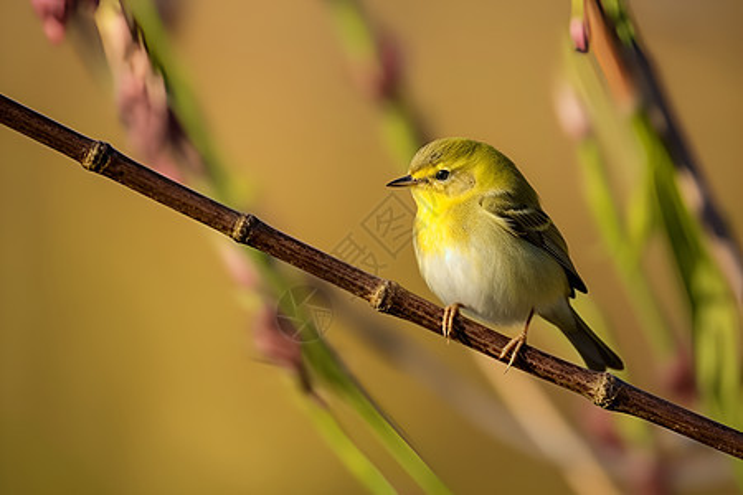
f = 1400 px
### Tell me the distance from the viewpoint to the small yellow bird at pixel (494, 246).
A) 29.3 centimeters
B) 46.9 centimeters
B

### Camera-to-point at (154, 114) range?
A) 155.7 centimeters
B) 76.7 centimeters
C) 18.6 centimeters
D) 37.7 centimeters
D

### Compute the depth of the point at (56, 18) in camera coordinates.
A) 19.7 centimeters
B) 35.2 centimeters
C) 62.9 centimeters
B

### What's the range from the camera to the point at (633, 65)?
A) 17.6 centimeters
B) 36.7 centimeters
B

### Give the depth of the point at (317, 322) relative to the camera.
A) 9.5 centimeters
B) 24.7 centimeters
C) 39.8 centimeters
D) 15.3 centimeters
C

